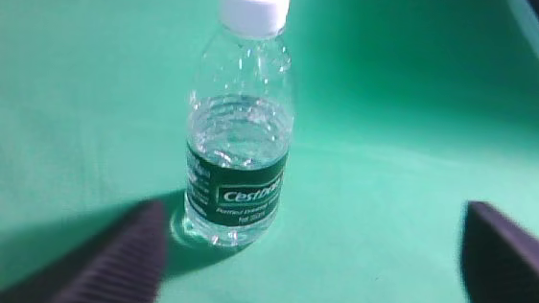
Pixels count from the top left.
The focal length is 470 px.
Input: Tool tip moves 20 centimetres along its heading. Still short of the green cloth located at <412, 138> afterwards?
Output: yes
Input: You're trying to reach the green cloth located at <412, 138>. Move left or right?
Output: right
